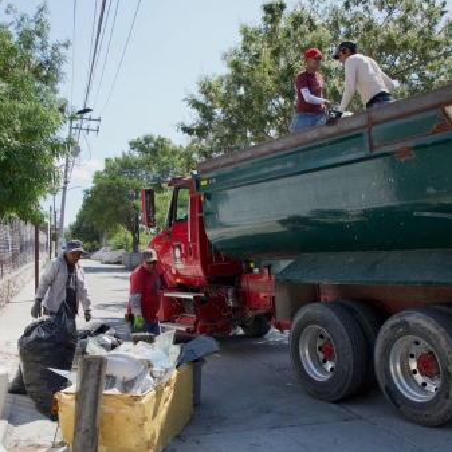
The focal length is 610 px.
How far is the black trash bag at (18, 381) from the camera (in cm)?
615.2
